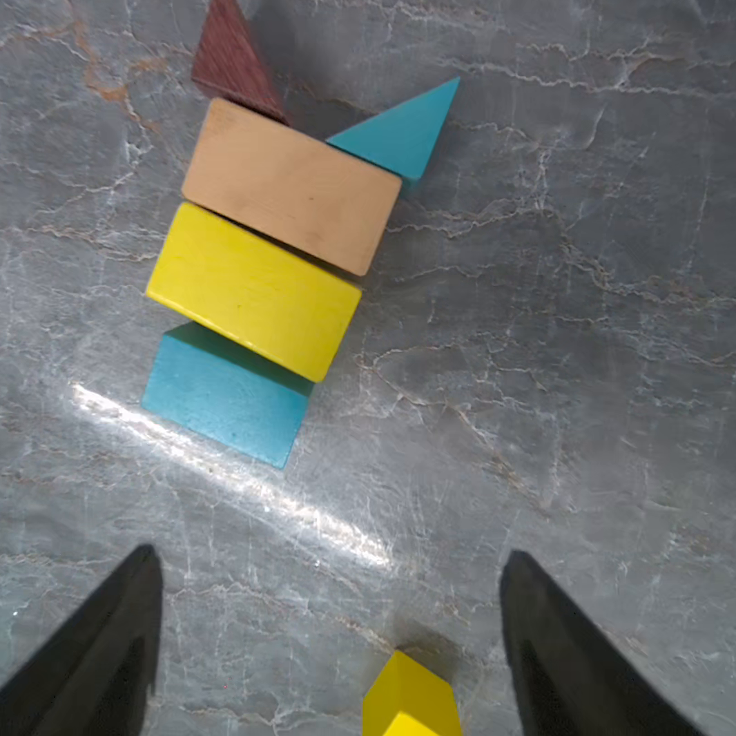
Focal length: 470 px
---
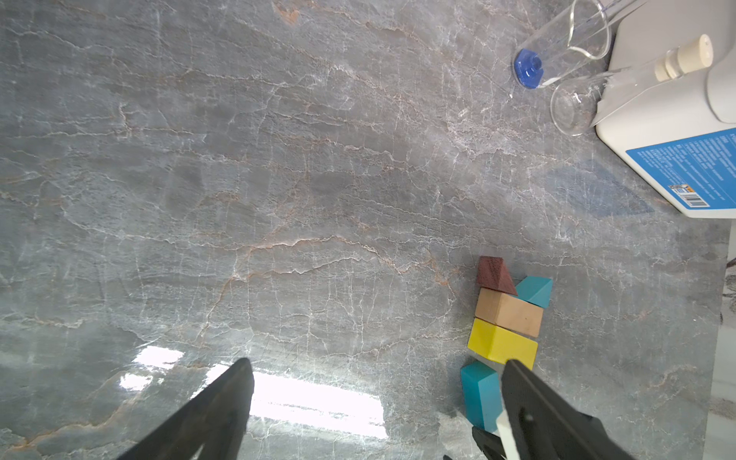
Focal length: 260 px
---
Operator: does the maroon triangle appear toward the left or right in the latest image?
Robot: right
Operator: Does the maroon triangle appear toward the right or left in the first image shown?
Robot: left
